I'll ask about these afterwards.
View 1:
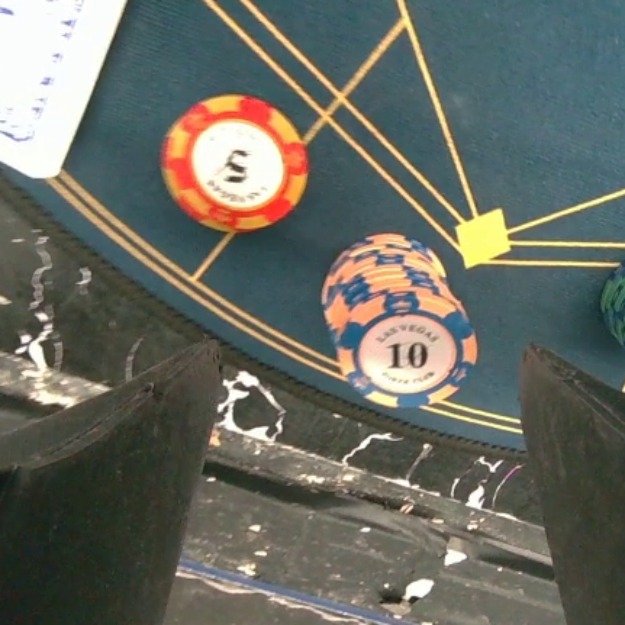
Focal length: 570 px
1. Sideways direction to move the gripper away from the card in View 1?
right
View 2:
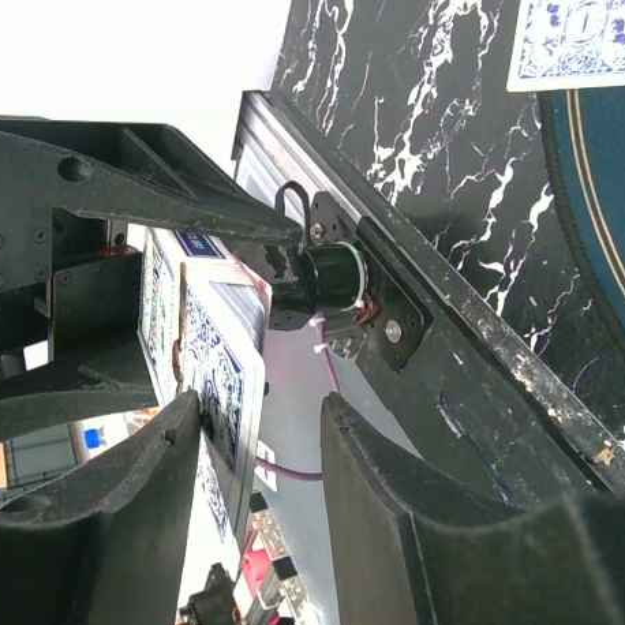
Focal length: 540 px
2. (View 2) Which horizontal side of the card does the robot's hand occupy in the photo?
left
